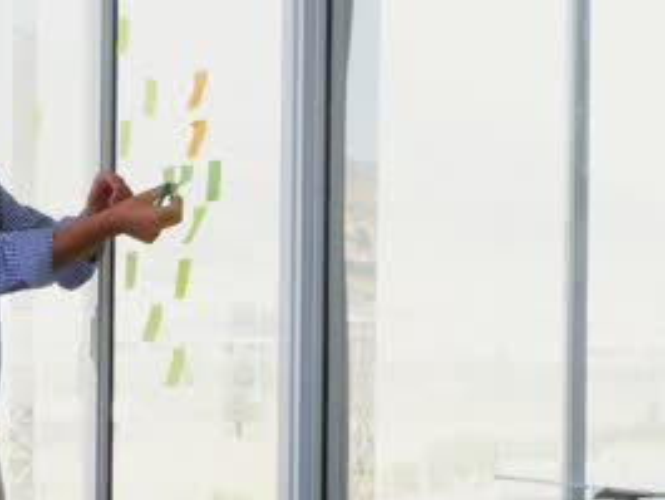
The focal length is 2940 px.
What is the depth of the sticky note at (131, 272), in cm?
554.1
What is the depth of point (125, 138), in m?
5.687
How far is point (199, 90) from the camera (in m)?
5.140
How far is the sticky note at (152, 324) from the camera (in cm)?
544.5
